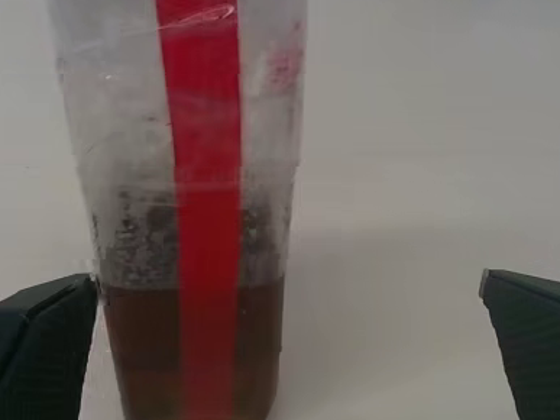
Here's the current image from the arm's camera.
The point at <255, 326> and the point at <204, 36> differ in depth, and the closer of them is the point at <204, 36>.
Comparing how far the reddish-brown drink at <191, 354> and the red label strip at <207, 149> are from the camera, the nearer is the red label strip.
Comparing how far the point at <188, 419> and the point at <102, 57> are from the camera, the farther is the point at <188, 419>.
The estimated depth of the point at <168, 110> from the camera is 10.5 cm.
